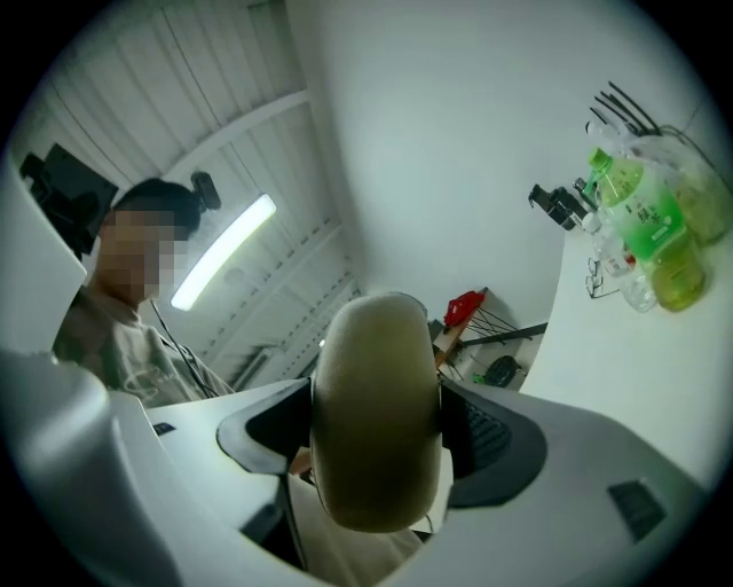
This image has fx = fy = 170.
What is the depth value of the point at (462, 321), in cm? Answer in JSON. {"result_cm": 146.3}
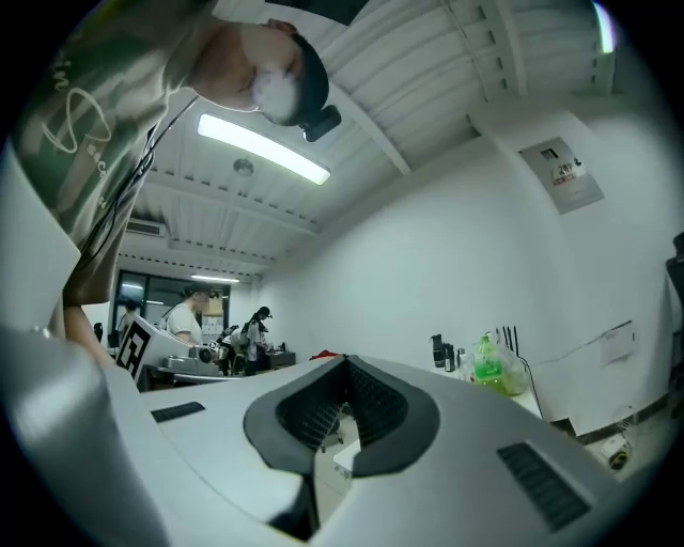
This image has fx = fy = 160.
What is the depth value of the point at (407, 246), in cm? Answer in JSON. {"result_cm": 153.5}
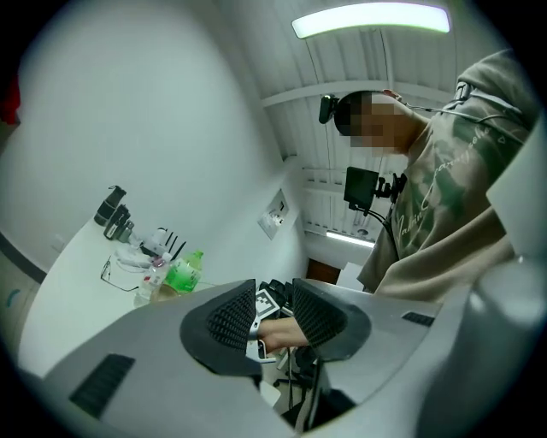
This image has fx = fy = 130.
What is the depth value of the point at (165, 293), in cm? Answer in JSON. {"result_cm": 33.3}
